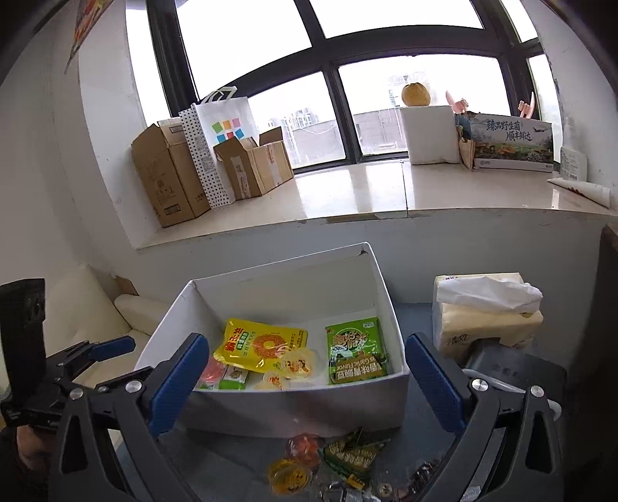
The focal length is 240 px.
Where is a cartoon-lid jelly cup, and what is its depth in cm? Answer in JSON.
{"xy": [299, 363], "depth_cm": 30.5}
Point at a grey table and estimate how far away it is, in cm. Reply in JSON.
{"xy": [240, 456], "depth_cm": 20.8}
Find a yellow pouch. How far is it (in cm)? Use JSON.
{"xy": [261, 344], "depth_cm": 32.8}
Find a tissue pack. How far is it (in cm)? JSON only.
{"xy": [486, 316], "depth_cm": 19.2}
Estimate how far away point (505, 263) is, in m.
0.31
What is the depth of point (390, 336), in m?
0.22
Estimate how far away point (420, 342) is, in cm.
9.2
